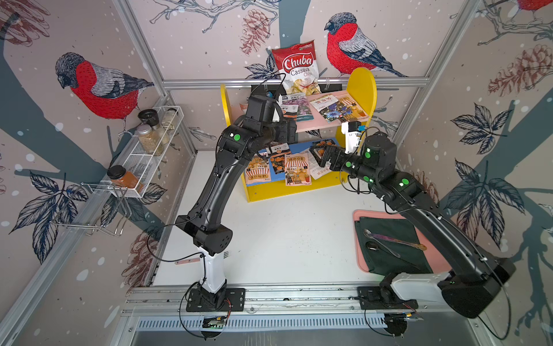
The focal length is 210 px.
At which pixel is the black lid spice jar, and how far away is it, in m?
(150, 117), 0.741 m
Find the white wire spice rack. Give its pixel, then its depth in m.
(130, 174), 0.640 m
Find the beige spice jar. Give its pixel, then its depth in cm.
(150, 143), 73.4 cm
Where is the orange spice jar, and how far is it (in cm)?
(131, 181), 64.2 cm
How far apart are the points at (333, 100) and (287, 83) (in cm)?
20.6
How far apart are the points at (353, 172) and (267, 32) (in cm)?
65.9
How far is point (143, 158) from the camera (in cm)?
77.7
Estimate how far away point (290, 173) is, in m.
0.932
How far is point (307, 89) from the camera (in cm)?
87.0
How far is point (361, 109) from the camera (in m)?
0.788
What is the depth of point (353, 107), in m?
0.801
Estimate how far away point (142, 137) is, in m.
0.721
